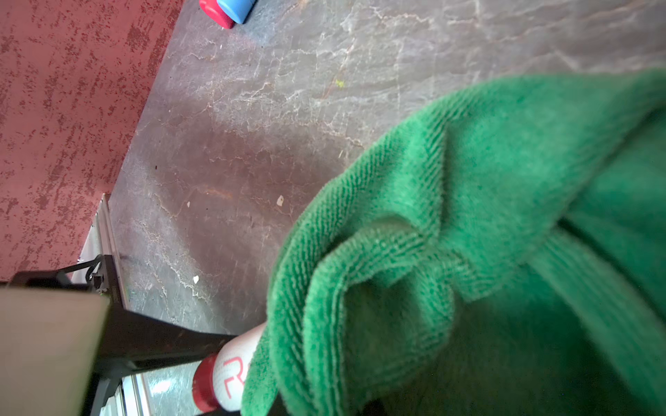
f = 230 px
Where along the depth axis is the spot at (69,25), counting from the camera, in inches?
That's 16.3 inches.
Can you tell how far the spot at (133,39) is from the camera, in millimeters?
The spot at (133,39) sits about 467 millimeters away.
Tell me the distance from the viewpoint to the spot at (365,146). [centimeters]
Somewhere near 12.9 centimeters.
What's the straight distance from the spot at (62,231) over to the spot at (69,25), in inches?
Straight line: 15.0 inches.
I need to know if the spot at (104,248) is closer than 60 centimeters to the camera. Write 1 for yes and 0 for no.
1
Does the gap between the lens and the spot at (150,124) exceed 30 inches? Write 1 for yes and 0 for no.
0
